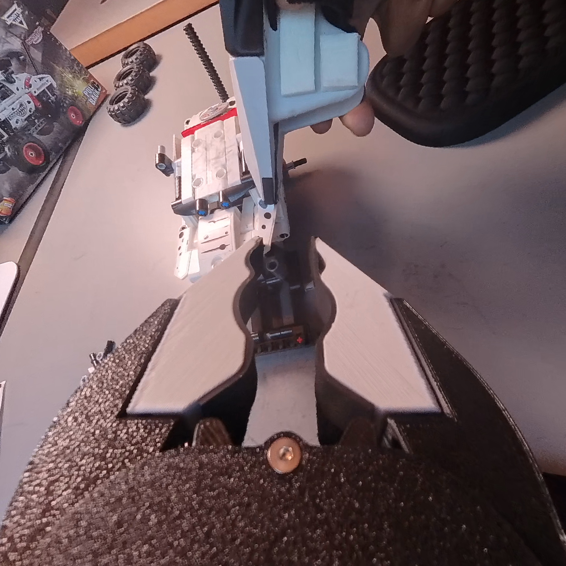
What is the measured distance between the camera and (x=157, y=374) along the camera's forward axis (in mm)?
73

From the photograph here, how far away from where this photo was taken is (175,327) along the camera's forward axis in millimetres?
86

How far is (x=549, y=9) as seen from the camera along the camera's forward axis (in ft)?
0.662

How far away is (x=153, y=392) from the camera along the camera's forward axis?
69 mm

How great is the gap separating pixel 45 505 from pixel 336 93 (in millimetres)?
157

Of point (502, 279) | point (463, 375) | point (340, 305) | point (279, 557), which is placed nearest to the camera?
point (279, 557)

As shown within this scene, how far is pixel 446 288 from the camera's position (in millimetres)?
179

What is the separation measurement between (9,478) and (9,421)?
4.9cm

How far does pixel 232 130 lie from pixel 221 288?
0.127 meters

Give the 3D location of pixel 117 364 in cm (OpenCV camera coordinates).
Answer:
(-4.2, 2.0, 7.6)

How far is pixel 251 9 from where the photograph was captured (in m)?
0.107

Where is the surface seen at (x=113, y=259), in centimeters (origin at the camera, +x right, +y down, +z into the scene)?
(-18.0, -2.6, 31.3)

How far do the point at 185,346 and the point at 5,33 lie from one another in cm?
55.0

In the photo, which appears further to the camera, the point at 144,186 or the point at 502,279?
the point at 144,186

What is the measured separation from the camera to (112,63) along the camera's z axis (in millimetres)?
531

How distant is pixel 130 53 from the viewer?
461 millimetres

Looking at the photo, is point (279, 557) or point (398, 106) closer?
point (279, 557)

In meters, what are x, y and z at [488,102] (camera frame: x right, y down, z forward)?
(0.145, -0.128, 0.194)

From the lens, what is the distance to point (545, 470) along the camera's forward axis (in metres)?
0.134

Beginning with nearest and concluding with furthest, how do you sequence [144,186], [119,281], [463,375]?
1. [463,375]
2. [119,281]
3. [144,186]

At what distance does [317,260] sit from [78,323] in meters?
0.281

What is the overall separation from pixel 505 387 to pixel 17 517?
0.625 ft

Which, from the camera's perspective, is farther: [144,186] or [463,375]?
[144,186]
